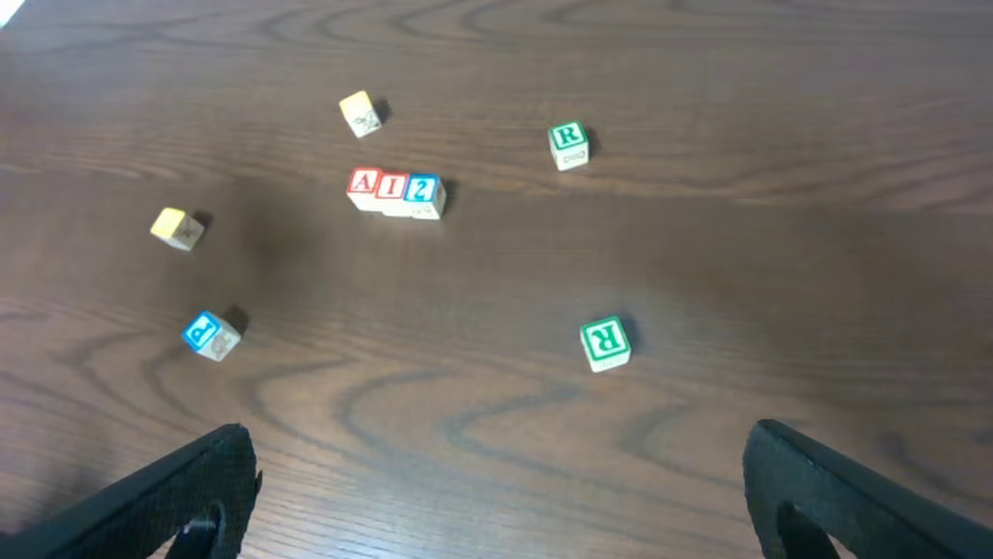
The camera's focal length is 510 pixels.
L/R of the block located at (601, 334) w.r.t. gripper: right
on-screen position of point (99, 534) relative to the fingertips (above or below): below
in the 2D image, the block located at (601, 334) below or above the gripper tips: above
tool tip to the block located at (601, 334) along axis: 25.6 centimeters
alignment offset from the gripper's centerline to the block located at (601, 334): right: 8.1 centimeters; down: 12.6 centimeters
